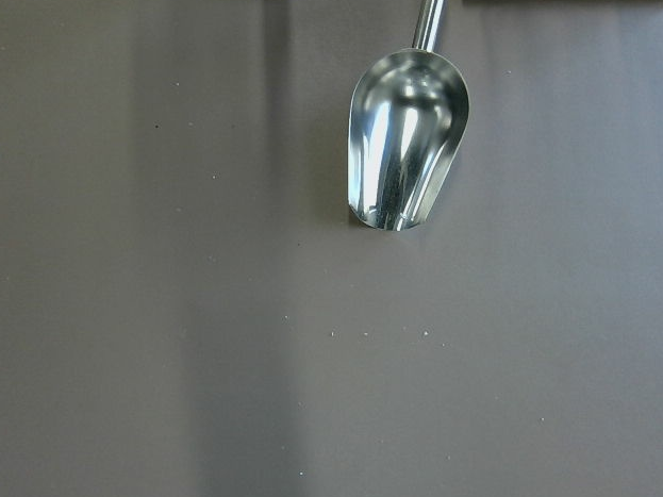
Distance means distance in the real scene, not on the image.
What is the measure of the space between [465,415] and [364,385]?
89 mm

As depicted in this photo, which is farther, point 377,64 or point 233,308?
point 233,308

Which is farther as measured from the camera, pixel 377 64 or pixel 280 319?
pixel 280 319

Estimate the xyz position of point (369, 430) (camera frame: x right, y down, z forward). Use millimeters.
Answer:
(33, 155, 420)

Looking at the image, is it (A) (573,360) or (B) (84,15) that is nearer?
(A) (573,360)

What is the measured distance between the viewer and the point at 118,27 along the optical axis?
17.79 inches

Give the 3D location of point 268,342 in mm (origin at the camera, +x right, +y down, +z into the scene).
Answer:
(-54, 81, 428)

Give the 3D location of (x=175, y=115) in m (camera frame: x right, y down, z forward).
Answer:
(-0.141, -0.120, 0.444)

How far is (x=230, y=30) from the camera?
1.471 feet

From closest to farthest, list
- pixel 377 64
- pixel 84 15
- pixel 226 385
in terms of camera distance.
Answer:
pixel 377 64 → pixel 226 385 → pixel 84 15

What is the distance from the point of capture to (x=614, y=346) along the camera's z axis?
1.373 ft

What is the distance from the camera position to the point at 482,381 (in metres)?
0.420

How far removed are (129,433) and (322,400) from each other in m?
0.170

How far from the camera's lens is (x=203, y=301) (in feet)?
1.417

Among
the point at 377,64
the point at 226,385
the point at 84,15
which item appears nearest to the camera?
the point at 377,64

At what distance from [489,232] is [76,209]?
1.203 ft

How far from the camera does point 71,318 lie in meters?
0.434

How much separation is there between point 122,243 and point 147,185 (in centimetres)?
5.5

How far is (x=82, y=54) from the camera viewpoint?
1.480 ft

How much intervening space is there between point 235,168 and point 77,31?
0.198 meters

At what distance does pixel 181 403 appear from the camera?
1.398 feet

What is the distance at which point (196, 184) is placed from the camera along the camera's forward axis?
439 millimetres

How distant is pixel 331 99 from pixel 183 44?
0.476 feet
